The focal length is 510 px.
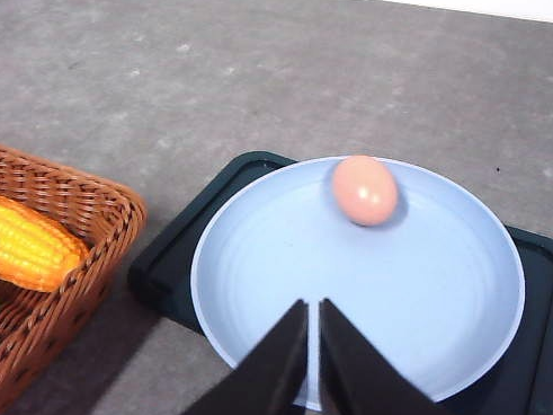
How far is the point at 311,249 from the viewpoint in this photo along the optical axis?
13.75 inches

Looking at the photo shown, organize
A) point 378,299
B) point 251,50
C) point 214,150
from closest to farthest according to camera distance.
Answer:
point 378,299 < point 214,150 < point 251,50

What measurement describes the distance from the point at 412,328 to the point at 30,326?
0.204 metres

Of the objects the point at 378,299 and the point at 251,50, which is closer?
the point at 378,299

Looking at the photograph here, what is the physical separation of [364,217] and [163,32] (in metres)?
0.411

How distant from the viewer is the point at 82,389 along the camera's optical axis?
0.986 feet

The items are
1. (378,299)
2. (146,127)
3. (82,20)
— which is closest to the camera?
(378,299)

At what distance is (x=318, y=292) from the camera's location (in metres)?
0.325

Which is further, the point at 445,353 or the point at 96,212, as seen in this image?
the point at 96,212

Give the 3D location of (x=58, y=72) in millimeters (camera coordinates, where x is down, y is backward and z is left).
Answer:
(-147, -571, 237)

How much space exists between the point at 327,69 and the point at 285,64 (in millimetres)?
47

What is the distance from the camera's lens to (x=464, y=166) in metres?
0.412

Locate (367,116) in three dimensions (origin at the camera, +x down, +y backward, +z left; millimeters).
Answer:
(-85, -472, -86)

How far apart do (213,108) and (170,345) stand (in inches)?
10.09

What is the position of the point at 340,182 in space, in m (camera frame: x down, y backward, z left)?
(-0.017, -0.347, -0.044)

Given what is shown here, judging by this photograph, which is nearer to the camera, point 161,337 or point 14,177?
point 161,337

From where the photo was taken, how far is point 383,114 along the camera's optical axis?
1.553 feet

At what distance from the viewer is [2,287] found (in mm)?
349

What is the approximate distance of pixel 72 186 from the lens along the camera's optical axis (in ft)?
1.117

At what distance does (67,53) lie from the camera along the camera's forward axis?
60.4 cm

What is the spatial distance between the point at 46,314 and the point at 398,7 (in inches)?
22.01

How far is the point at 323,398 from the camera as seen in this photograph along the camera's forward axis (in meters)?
0.103

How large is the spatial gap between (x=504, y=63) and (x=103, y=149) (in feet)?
1.350
